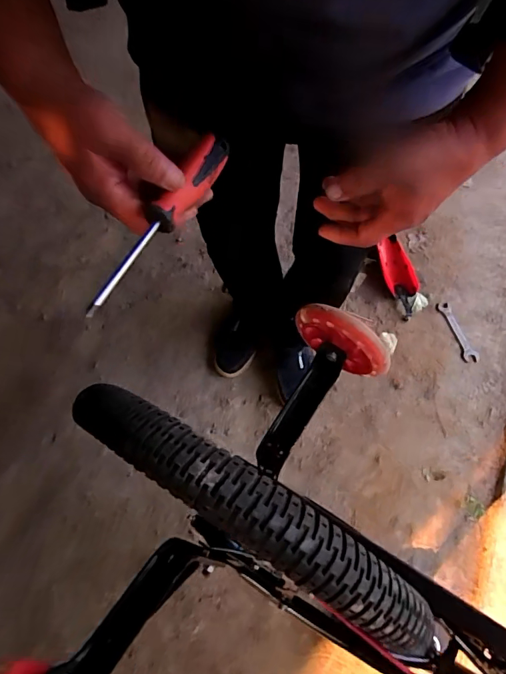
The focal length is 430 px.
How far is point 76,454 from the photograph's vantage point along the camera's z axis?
1.05m

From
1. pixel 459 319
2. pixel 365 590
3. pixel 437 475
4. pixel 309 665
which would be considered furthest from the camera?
pixel 459 319

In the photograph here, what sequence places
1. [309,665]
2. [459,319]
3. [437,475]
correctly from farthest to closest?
[459,319] → [437,475] → [309,665]

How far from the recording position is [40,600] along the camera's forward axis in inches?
35.76

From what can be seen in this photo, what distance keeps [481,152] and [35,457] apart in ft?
3.64

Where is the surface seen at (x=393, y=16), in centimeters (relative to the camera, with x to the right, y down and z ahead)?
(9.5, -21.3, 28.0)

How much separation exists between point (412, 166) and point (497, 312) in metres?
0.96

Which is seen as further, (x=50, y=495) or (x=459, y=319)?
(x=459, y=319)

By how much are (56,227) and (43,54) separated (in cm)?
109.0

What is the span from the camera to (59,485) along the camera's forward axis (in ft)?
3.35

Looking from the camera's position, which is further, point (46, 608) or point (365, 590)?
point (46, 608)

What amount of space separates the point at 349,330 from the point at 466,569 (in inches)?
30.55

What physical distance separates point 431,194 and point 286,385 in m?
0.72

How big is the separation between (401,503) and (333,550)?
27.60 inches

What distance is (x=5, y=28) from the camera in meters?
0.31

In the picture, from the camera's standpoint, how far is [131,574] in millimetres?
908

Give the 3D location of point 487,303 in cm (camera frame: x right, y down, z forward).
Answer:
(65.2, -9.1, 113.3)

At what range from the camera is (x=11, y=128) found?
4.791 feet

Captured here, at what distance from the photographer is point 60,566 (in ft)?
3.09

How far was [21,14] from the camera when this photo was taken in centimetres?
31.3

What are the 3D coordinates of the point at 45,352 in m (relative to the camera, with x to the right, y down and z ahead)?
(-0.539, 0.044, 1.189)

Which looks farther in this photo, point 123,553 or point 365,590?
point 123,553

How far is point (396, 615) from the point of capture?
13.87 inches
